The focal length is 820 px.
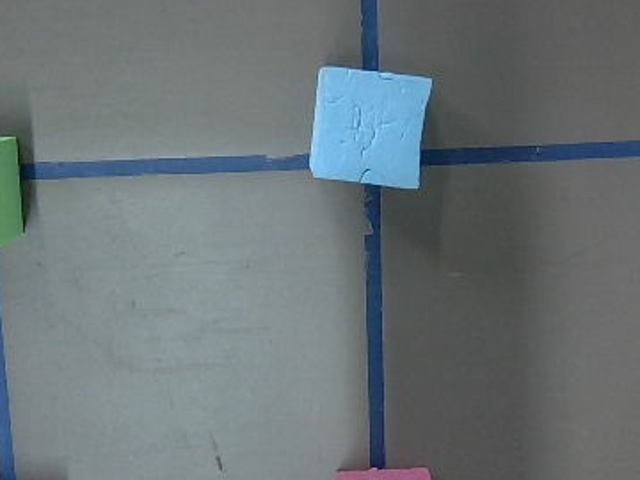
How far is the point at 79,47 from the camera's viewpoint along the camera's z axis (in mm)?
486

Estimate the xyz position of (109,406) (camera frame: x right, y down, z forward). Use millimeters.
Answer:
(-135, 106, 529)

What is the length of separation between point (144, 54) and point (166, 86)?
0.074 ft

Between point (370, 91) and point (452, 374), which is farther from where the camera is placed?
point (452, 374)

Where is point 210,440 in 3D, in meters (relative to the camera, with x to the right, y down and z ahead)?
(-0.070, 0.129, 0.534)

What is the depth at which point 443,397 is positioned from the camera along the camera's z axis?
1.738 ft

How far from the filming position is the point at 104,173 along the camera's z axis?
0.50 m

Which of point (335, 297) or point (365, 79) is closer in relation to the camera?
point (365, 79)

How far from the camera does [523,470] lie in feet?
1.77

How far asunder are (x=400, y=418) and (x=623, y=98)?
0.24m

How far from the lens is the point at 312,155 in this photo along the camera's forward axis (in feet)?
1.51

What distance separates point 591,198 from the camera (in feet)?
1.66

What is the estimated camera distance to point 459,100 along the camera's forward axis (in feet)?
1.62

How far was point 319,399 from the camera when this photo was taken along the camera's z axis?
0.53 metres

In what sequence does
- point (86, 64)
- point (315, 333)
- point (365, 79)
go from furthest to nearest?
point (315, 333) → point (86, 64) → point (365, 79)

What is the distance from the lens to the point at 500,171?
50.3cm

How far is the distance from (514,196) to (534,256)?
0.04 m

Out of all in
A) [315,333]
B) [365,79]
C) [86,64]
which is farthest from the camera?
[315,333]

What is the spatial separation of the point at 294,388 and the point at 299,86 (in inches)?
7.49

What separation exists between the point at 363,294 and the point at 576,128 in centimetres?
16.4

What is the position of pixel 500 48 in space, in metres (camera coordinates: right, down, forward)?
(0.107, -0.114, 0.489)

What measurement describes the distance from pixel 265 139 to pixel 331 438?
19.6cm

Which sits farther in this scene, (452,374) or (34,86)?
(452,374)
